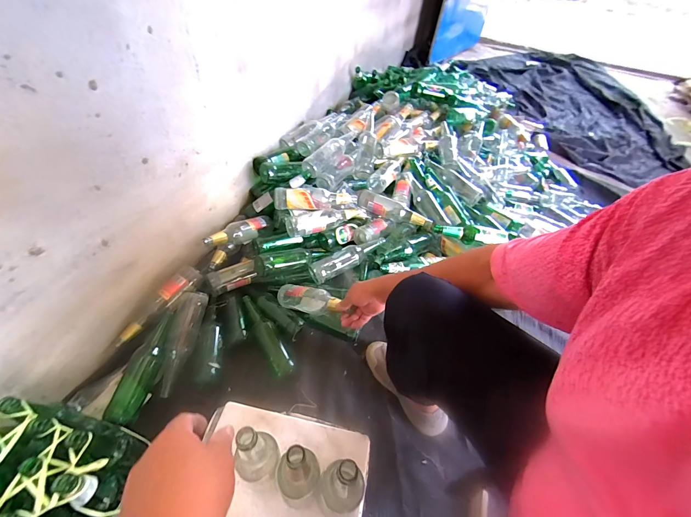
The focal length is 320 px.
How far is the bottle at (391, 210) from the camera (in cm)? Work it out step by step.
Endpoints: (357, 197), (434, 227)
True size: about 28.6 cm
Size in pixels = sqrt((434 - 357)^2 + (227 - 197)^2) = 83 px
Depth = focal length * true size / size in pixels = 320 * 28.6 / 83 = 110.3 cm
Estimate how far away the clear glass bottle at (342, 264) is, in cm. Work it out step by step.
Endpoints: (311, 275), (385, 239)
True size: about 26.4 cm
Size in pixels = sqrt((385 - 311)^2 + (275 - 239)^2) = 82 px
Depth = focal length * true size / size in pixels = 320 * 26.4 / 82 = 103.0 cm
